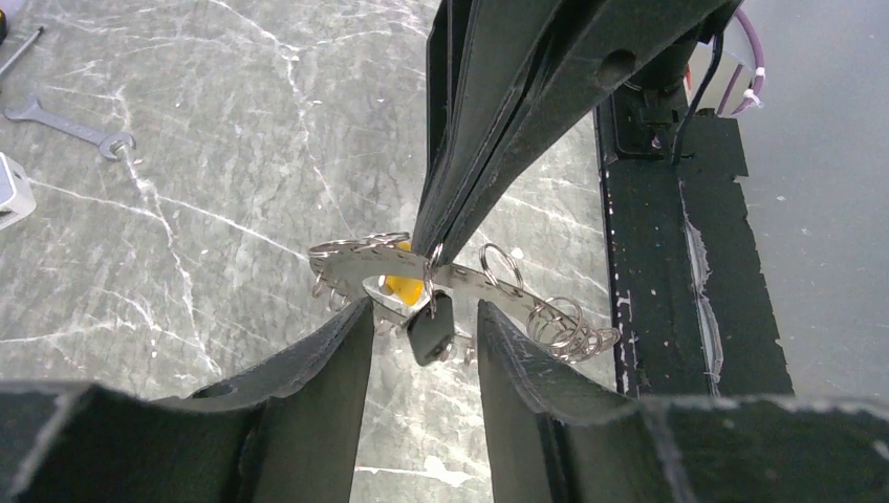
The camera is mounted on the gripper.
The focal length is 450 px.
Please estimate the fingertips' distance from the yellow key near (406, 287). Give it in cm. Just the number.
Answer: 2.5
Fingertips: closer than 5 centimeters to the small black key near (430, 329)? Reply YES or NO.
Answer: YES
